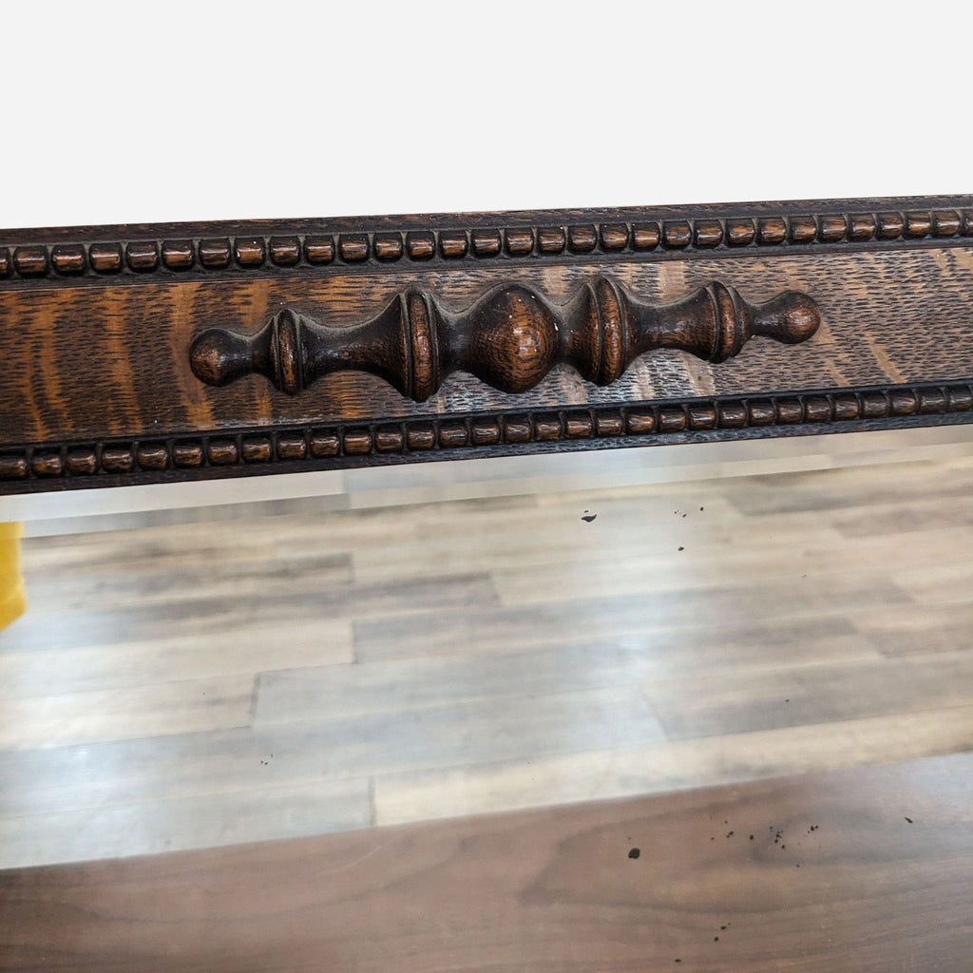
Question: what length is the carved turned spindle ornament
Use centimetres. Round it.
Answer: 19 centimetres or so.

